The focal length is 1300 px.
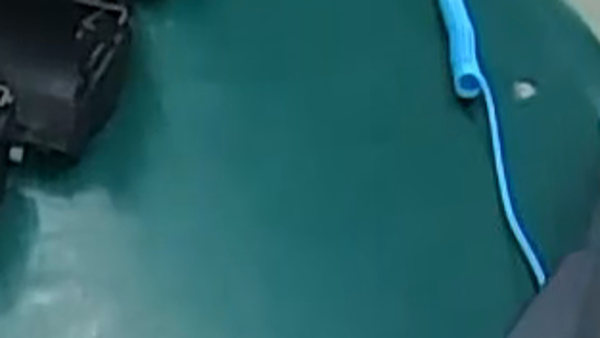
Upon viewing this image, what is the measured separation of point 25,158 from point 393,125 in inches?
4.70

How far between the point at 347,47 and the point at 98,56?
0.09 m

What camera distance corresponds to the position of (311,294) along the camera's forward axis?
1.238ft

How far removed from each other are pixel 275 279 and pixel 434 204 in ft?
0.19

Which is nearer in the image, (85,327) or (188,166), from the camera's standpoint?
(85,327)

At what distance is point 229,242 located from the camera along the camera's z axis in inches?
15.68

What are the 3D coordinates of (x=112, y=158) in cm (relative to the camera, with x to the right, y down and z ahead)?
(-6.0, -0.3, 41.6)

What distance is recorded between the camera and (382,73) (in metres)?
0.45

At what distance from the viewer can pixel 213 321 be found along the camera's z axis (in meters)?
0.37

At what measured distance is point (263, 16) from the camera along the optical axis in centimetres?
47.8

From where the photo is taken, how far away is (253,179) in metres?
0.42

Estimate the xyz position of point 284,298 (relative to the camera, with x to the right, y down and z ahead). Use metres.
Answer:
(-0.004, 0.037, 0.376)

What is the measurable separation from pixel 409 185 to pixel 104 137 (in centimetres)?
9.9

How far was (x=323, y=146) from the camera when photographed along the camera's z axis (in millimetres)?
426

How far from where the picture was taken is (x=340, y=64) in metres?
0.45

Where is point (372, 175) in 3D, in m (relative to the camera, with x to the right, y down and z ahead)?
(0.023, 0.002, 0.415)

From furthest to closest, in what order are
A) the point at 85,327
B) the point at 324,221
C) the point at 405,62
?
the point at 405,62 → the point at 324,221 → the point at 85,327

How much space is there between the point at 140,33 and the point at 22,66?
2.05 inches

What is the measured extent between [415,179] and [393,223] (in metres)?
0.02

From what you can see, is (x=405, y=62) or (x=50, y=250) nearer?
(x=50, y=250)

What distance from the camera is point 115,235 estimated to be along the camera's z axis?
39.8cm

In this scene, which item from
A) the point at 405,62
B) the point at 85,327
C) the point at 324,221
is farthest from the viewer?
the point at 405,62
